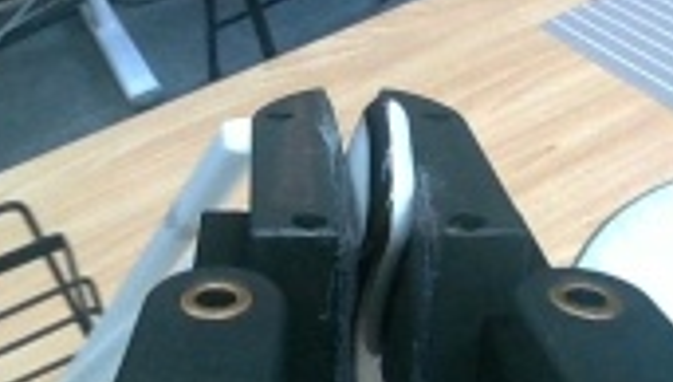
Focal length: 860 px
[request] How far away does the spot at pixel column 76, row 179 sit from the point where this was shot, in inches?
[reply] 20.4 in
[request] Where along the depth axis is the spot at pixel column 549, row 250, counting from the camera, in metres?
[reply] 0.414 m
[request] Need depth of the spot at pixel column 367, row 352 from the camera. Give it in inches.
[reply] 3.7 in
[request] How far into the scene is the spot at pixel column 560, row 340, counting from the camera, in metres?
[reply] 0.070 m
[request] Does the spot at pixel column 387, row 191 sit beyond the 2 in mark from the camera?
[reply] yes
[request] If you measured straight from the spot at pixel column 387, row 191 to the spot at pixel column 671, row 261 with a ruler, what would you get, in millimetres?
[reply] 312 mm
